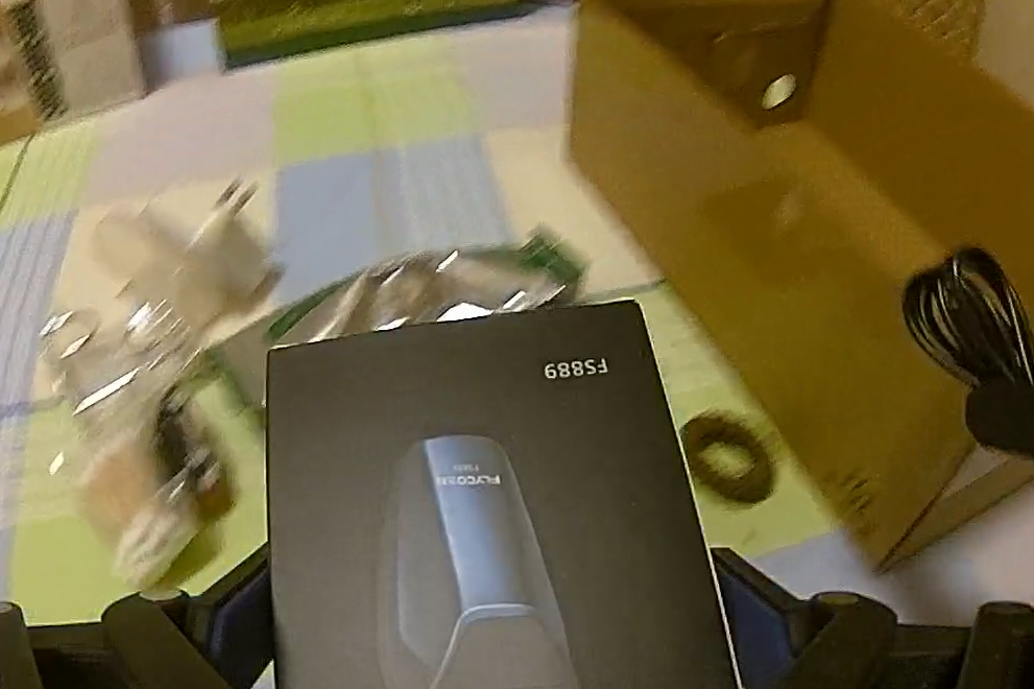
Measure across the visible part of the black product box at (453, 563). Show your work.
Real size ≈ 7.5 cm
Edges: (273, 582), (703, 539)
Size in pixels = √((703 - 273)² + (582 - 539)²) = 432 px
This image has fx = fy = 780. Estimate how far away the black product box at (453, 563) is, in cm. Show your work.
Depth = focal length · real size / size in pixels = 780 · 7.5 / 432 = 13.5 cm
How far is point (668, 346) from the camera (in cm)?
40.7
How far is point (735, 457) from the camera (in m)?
0.35
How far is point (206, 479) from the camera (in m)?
0.32
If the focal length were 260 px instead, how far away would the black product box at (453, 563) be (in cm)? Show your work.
Depth = focal length · real size / size in pixels = 260 · 7.5 / 432 = 4.5 cm
